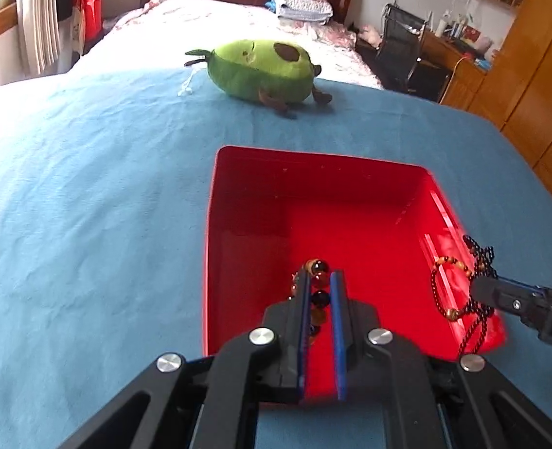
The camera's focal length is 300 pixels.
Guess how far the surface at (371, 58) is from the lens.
I'd say 204.1 cm.
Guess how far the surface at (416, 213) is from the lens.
I'd say 35.3 cm.
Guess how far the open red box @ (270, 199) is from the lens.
I'd say 34.2 cm.
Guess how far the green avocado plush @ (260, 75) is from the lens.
I'd say 42.5 cm.
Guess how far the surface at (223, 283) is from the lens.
I'd say 27.1 cm.
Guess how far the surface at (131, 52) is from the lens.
I'd say 124.0 cm.
